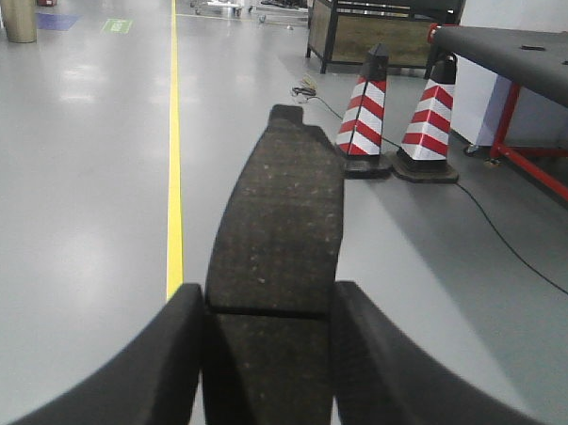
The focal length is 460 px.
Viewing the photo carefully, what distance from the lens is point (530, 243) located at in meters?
2.17

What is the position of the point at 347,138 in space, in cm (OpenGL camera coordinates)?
(34.6, 40.7, -255.2)

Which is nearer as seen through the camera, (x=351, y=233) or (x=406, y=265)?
(x=406, y=265)

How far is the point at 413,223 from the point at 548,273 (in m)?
0.57

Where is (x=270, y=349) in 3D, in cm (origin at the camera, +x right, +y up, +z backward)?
(-0.3, -3.4, -11.8)

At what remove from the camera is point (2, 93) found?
3.03 metres

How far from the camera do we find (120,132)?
8.776ft

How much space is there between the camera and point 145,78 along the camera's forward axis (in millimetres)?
3636

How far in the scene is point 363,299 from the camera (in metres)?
0.11

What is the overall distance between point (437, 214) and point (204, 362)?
231.4 cm

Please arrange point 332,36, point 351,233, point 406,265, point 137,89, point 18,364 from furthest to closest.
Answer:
point 332,36 > point 137,89 > point 351,233 > point 406,265 > point 18,364

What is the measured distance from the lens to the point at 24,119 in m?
2.69

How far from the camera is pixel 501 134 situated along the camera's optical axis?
282.0cm

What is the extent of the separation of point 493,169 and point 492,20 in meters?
0.87

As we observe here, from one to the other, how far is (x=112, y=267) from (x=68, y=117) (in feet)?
5.11

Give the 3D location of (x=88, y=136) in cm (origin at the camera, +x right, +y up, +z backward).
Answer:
(-110.2, 42.7, -257.6)

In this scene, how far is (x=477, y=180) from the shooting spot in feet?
8.85

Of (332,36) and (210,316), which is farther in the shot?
(332,36)

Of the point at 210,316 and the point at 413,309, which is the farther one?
the point at 413,309

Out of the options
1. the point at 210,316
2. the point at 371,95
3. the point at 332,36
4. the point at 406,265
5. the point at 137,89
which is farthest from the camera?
the point at 332,36

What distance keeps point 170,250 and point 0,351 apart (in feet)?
2.09

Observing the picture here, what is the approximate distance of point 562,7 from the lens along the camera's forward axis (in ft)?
8.26

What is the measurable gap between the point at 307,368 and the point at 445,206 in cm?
240.8
